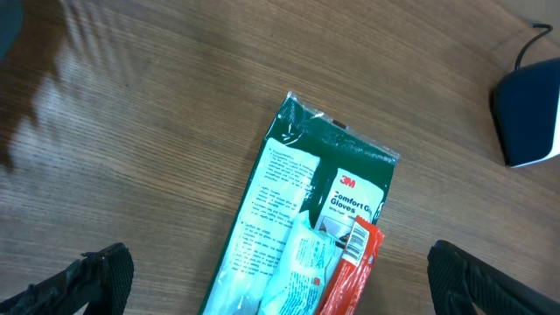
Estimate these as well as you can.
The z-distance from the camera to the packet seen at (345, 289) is 0.217m.
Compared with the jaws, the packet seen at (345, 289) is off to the right.
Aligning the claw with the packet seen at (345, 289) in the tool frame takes 0.050m to the right and 0.114m down.
